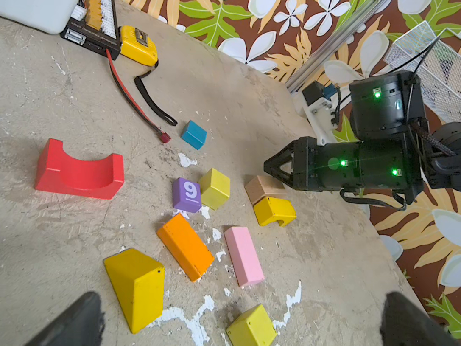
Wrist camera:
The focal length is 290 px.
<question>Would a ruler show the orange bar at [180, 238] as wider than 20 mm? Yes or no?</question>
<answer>Yes.</answer>
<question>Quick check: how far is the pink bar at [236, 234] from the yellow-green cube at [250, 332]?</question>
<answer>101 mm.</answer>
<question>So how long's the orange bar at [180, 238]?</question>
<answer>58 mm.</answer>
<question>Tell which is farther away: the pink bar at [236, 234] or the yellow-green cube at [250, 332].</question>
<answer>The pink bar.</answer>
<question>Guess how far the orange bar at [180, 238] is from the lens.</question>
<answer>278 mm.</answer>
